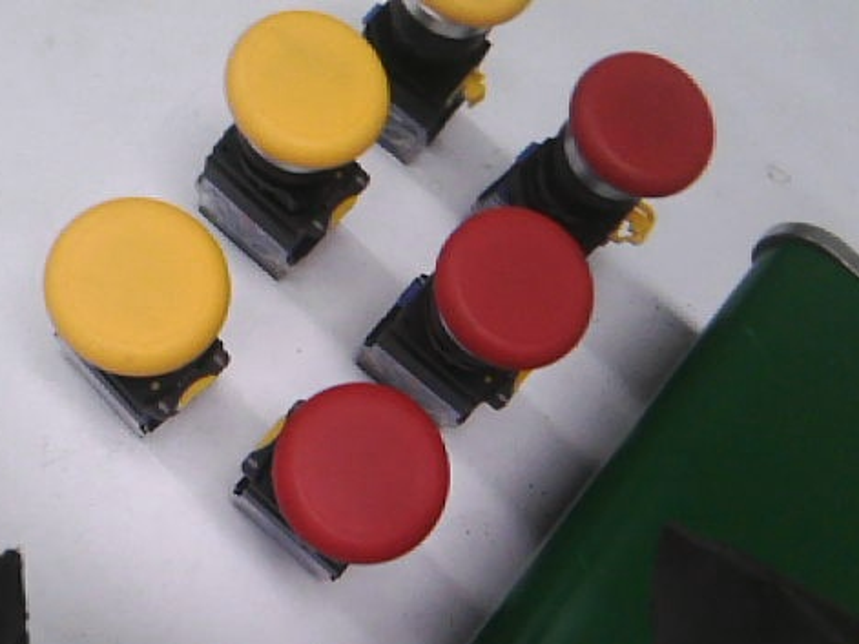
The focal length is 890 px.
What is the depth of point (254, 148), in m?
0.214
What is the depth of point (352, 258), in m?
0.279
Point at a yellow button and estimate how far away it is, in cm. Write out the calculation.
Position in the image: (137, 274)
Opposite edges: (46, 286), (228, 286)
Size in the image = 228 - 46 = 182 px
Real size ≈ 3.7 cm
Depth = focal length · real size / size in the image = 890 · 3.7 / 182 = 18.1 cm
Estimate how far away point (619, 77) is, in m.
0.224
